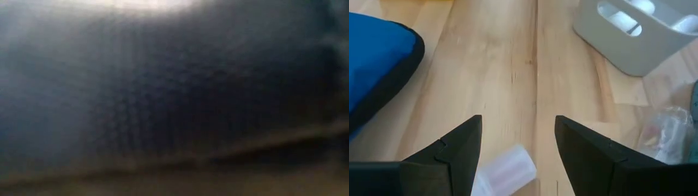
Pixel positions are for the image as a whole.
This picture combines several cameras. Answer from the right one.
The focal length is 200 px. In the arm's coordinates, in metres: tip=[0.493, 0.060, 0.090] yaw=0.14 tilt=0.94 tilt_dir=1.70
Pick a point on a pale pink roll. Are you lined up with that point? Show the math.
Pale pink roll: pixel (507, 169)
Where the gripper would land if lowered straight down: (514, 154)
Error right in the image ≈ -0.007 m
Error up in the image ≈ -0.012 m
Image right, in the arm's axes = (cos(yaw), sin(yaw)) = (cos(0.14), sin(0.14)) = (0.990, 0.140)
Image up, in the arm's axes = (-sin(yaw), cos(yaw)) = (-0.140, 0.990)
Move = error right · image right + error up · image up = -0.007 · (0.990, 0.140) + (-0.012) · (-0.140, 0.990) = (-0.005, -0.013) m
Goal = tip + move = (0.493, 0.060) + (-0.005, -0.013) = (0.488, 0.047) m
Length of the move = √((-0.005)² + (-0.013)²) = 0.014 m
Lined up (within 0.02 m)? 0.014 < 0.02, so yes
